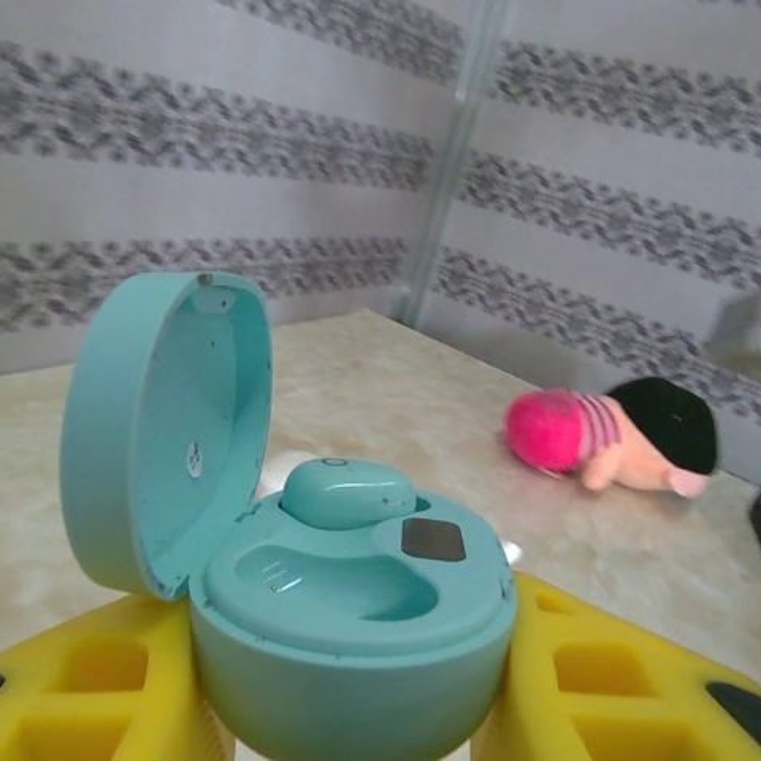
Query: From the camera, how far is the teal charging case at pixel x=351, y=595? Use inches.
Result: Approximately 3 in.
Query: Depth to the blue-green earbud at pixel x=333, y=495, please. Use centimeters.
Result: Approximately 9 cm.
